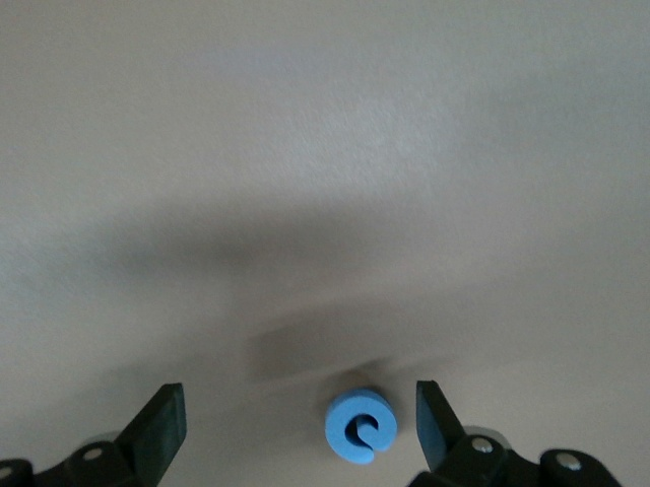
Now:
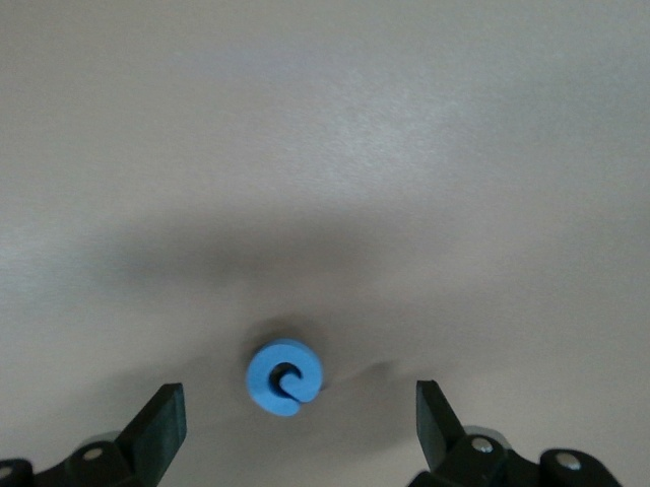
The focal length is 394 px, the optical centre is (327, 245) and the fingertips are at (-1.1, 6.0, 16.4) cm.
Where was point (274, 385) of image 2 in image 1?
[352, 434]
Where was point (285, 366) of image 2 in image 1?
[362, 416]
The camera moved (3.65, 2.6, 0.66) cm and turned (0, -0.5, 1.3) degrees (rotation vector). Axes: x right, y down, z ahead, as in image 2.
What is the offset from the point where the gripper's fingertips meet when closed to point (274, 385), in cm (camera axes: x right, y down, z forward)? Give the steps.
Same point in image 1: (352, 434)
Lens distortion: small
Without the rotation = (352, 434) rotated by (0, 0.5, -1.3) degrees = (360, 433)
Shift in x = 360 - 274 = 86 px
Pixels from centre = 360 - 327 = 33 px
Depth = (focal length * move right - pixels from centre * move ahead) / shift = (394 * 3.65 - 33 * 0.66) / 86 = (1438.1 - 21.78) / 86 = 1416.32 / 86 = 16.5 cm
Right of the camera = (x - centre x) * depth / focal length = (274 - 327) * 16.5 / 394 = -2.2 cm
Down from the camera = (y - centre y) * depth / focal length = (385 - 245) * 16.5 / 394 = 5.9 cm
From the fingertips = (right, down, depth) - fingertips = (-2.2, 5.9, 16.5) - (-1.1, 6.0, 16.4) = (-1.1, -0.1, 0.1) cm
Between the fingers? yes
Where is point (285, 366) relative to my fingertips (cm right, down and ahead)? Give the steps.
Same point in image 1: (362, 416)
Lens distortion: small
Without the rotation = (362, 416) rotated by (0, 0.5, -1.3) degrees = (369, 415)
Shift in x = 369 - 285 = 84 px
Pixels from centre = 369 - 327 = 42 px
Depth = (focal length * move right - pixels from centre * move ahead) / shift = (394 * 3.65 - 42 * 0.66) / 84 = (1438.1 - 27.72) / 84 = 1410.38 / 84 = 16.8 cm
Right of the camera = (x - centre x) * depth / focal length = (285 - 327) * 16.8 / 394 = -1.8 cm
Down from the camera = (y - centre y) * depth / focal length = (366 - 245) * 16.8 / 394 = 5.2 cm
From the fingertips = (right, down, depth) - fingertips = (-1.8, 5.2, 16.8) - (-1.1, 6.0, 16.4) = (-0.7, -0.8, 0.4) cm
Between the fingers? maybe
